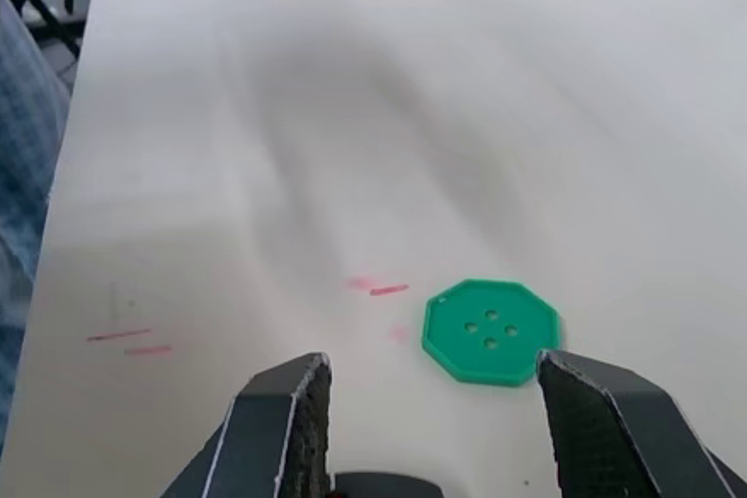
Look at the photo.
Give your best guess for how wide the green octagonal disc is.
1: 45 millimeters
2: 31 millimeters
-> 1
